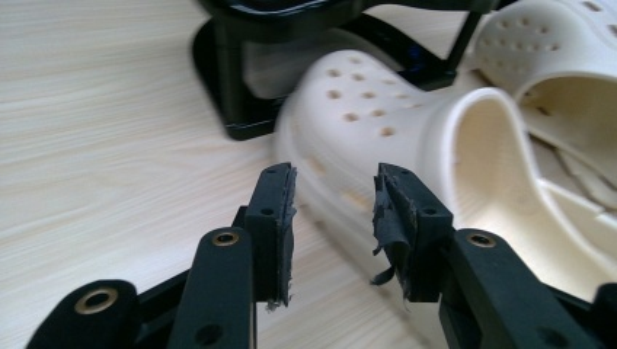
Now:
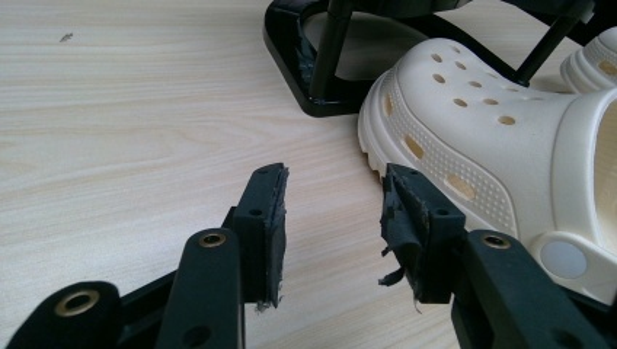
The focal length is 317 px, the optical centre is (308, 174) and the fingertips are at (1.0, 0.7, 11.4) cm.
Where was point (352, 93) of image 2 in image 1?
[272, 113]
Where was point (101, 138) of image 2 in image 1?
[19, 197]
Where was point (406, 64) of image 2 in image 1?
[304, 84]
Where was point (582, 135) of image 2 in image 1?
[441, 144]
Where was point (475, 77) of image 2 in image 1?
[369, 88]
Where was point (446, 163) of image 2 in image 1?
[342, 178]
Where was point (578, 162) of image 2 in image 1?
[438, 172]
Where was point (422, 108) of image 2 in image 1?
[316, 127]
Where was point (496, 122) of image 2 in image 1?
[377, 135]
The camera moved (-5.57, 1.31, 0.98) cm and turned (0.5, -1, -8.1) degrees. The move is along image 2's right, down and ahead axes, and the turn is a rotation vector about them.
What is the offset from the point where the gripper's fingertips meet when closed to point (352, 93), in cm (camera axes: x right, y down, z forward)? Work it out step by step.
Same point in image 1: (272, 113)
Lens distortion: small
With the camera's turn undone = (272, 113) rotated by (-0.5, 1, 8.1) degrees = (286, 112)
Shift in x = 286 - 352 = -66 px
Pixels from centre = 286 - 308 = -22 px
Depth = (focal length × move right - pixels from centre × move ahead) / shift = (317 × (-5.57) - (-22) × 0.98) / (-66) = (-1765.69 - (-21.56)) / (-66) = -1744.13 / (-66) = 26.4 cm
Right of the camera = (x - centre x) × depth / focal length = (352 - 308) × 26.4 / 317 = 3.7 cm
Down from the camera = (y - centre y) × depth / focal length = (93 - 174) × 26.4 / 317 = -6.7 cm
Offset = (right, down, depth) - fingertips = (3.7, -6.7, 26.4) - (1.0, 0.7, 11.4) = (2.7, -7.4, 15.0) cm
Between the fingers? no
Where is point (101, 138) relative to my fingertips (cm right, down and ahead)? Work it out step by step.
Same point in image 1: (19, 197)
Lens distortion: small
With the camera's turn undone = (19, 197) rotated by (-0.5, 1, 8.1) degrees = (28, 159)
Shift in x = 28 - 101 = -73 px
Pixels from centre = 28 - 308 = -280 px
Depth = (focal length × move right - pixels from centre × move ahead) / shift = (317 × (-5.57) - (-280) × 0.98) / (-73) = (-1765.69 - (-274.4)) / (-73) = -1491.29 / (-73) = 20.4 cm
Right of the camera ≈ -13.5 cm
Down from the camera ≈ -2.4 cm
Offset = (right, down, depth) - fingertips = (-13.5, -2.4, 20.4) - (1.0, 0.7, 11.4) = (-14.5, -3.1, 9.0) cm
Between the fingers? no
